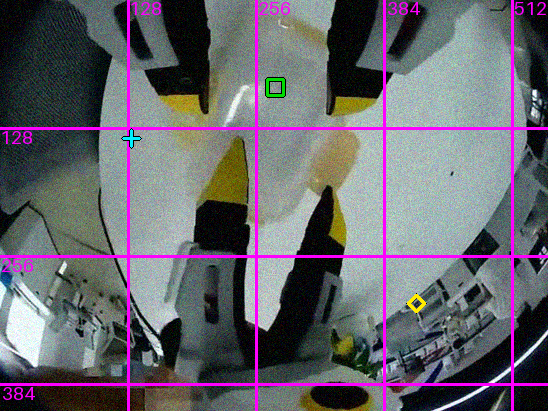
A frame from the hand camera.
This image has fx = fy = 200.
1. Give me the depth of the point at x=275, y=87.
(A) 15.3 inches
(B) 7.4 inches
B
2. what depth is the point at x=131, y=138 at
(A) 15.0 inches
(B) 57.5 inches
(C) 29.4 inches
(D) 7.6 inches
D
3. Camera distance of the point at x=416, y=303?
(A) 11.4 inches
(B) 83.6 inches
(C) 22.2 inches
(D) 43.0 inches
B
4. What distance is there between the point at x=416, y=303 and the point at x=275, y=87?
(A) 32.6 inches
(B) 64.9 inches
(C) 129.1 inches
C
